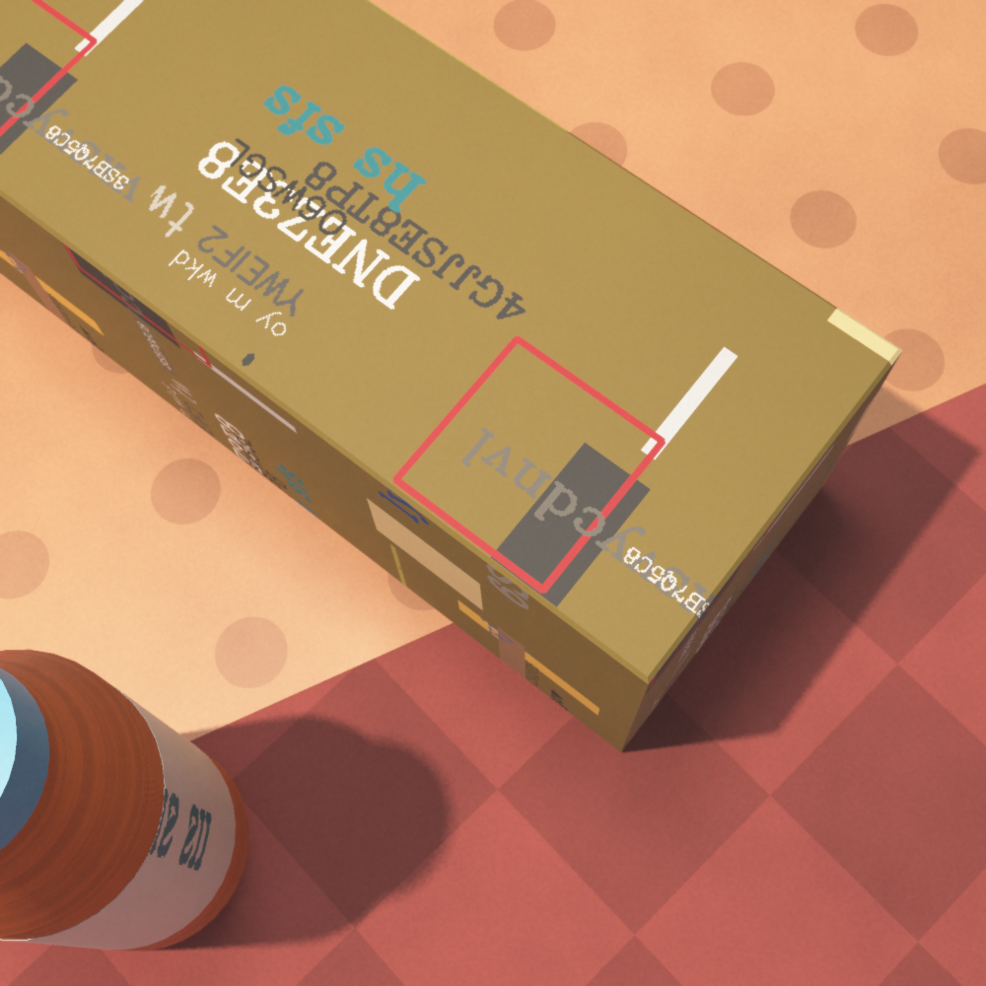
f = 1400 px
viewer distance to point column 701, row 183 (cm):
34
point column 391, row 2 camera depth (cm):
37
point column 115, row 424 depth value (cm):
33
